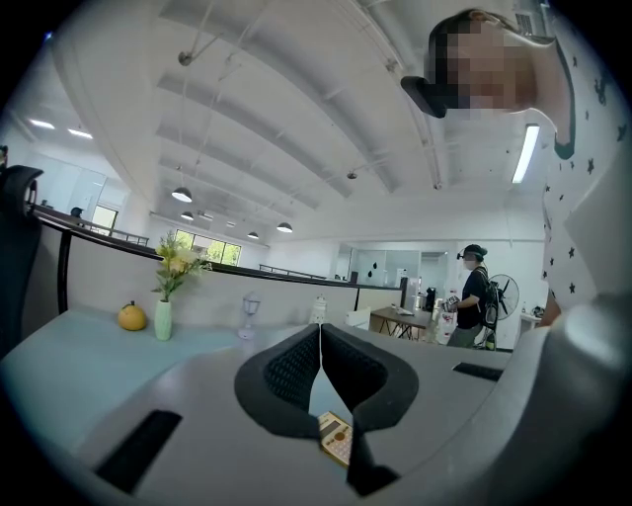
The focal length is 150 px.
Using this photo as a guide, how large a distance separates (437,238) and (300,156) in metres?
3.700

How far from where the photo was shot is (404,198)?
353.9cm

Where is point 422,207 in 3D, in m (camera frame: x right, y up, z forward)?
(2.623, 1.090, 3.171)

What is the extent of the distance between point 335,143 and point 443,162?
7.189 feet

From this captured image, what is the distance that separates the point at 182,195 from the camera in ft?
8.198

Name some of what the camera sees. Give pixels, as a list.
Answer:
- orange fruit [130,317]
- calculator [336,437]
- vase [163,319]

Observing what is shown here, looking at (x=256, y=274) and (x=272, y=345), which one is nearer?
(x=272, y=345)

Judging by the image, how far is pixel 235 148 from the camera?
2985mm

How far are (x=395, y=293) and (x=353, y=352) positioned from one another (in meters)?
2.526

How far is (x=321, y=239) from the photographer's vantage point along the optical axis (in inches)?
201.50

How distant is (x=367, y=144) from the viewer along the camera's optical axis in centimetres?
252.4

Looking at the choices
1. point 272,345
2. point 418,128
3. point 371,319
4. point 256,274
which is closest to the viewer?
point 272,345

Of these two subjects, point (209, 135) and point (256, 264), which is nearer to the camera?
point (209, 135)

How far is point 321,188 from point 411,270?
3847 mm

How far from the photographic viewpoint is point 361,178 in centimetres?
358.9

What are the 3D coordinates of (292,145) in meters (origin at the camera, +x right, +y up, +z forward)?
(-0.542, 2.384, 2.939)

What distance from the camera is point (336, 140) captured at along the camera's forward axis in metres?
2.607

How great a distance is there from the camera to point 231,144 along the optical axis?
2.843m
